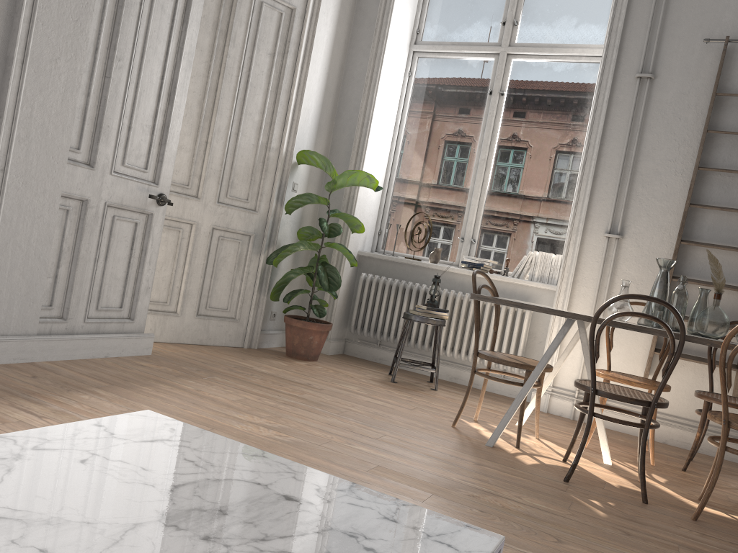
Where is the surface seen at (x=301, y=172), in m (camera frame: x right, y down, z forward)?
(-0.56, -0.91, 5.32)

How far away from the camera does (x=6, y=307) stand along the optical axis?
3172mm

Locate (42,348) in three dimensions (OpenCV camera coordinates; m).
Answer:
(-1.72, 0.35, 3.37)

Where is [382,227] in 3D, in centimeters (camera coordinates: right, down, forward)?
(12, -51, 593)

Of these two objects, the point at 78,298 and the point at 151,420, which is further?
the point at 78,298

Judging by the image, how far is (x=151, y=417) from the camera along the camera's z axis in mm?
1430

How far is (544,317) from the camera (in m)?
5.04

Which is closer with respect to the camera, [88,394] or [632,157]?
[88,394]

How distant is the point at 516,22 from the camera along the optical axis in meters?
5.46

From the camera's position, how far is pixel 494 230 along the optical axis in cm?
550

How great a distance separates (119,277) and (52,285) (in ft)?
1.51

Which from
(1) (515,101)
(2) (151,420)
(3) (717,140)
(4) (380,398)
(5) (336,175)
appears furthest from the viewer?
(1) (515,101)

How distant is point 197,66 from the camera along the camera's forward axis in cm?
450

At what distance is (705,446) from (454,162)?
118 inches

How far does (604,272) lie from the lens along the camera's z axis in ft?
15.2

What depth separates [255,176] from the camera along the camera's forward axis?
16.2 ft

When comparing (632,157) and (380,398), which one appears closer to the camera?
(380,398)

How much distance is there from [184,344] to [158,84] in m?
1.86

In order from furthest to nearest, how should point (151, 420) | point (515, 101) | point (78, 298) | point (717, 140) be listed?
point (515, 101) > point (717, 140) > point (78, 298) > point (151, 420)

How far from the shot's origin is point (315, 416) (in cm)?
331

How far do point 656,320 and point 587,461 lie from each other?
40.0 inches

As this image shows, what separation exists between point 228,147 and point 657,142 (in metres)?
3.09

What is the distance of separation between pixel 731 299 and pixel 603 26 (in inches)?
96.4
